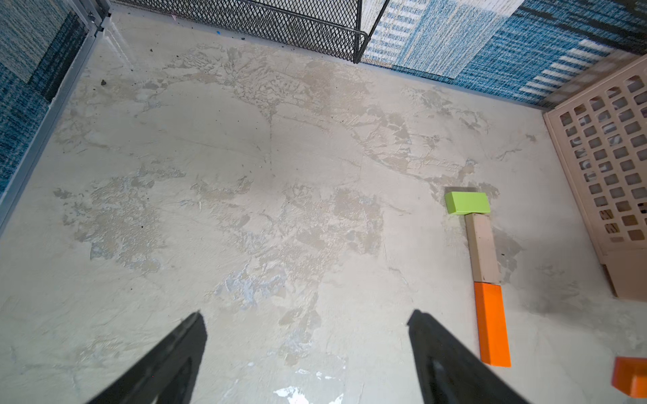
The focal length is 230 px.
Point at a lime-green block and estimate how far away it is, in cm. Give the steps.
Position in the image: (463, 202)
Opposite edges: (446, 203), (488, 203)
Size in the image = 488 - 446 = 42 px
Real size ≈ 6.4 cm
Depth = focal length × real size / size in the image = 230 × 6.4 / 42 = 35.0 cm
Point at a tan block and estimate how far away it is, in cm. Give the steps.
Position in the image: (486, 272)
Opposite edges: (469, 250), (494, 247)
Size in the image = √((494 - 469)² + (250 - 247)²) = 25 px
Real size ≈ 3.5 cm
Depth = focal length × real size / size in the image = 230 × 3.5 / 25 = 32.2 cm
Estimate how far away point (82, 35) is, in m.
0.311
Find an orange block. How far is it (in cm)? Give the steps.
Position in the image: (490, 313)
Opposite edges: (478, 326), (505, 323)
Size in the image = √((505 - 478)² + (326 - 323)²) = 27 px
Real size ≈ 3.4 cm
Depth = focal length × real size / size in the image = 230 × 3.4 / 27 = 29.0 cm
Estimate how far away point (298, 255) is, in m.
0.277
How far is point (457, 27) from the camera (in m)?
0.344
